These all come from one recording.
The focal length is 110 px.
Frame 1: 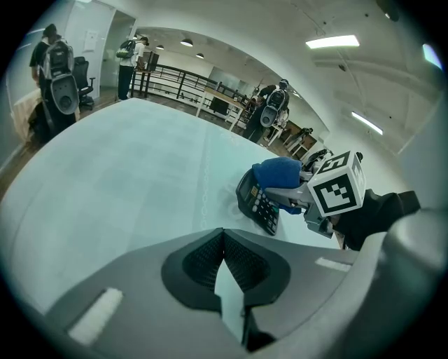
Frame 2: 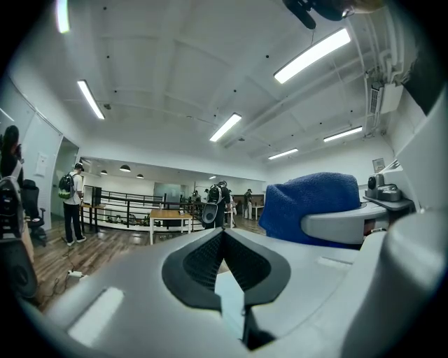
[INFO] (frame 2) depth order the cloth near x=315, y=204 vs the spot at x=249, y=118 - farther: the spot at x=249, y=118
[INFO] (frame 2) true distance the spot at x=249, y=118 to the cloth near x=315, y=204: 130.4 inches
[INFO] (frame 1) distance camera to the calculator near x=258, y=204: 8.9 inches
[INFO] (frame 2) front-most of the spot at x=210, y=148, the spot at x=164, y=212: the spot at x=164, y=212
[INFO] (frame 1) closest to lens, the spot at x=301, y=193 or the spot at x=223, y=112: the spot at x=301, y=193
